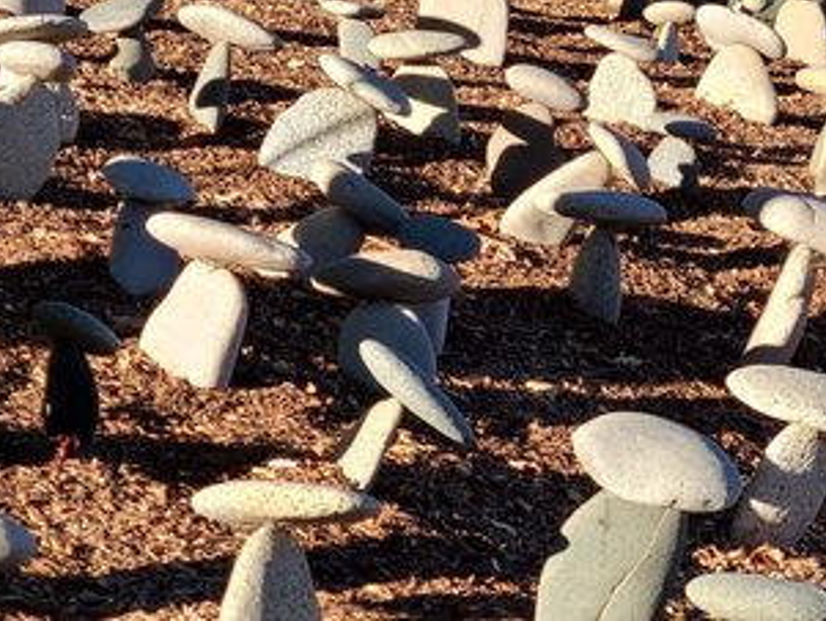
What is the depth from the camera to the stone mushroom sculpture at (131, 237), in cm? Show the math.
Edges: (137, 155), (147, 297)
True size across the line of sight ≈ 37.8 cm
Apparent size = sqrt((147 - 137)^2 + (297 - 155)^2) = 142 px
Focal length ≈ 2540 px
Depth = focal length * true size / apparent size = 2540 * 37.8 / 142 = 676.1 cm
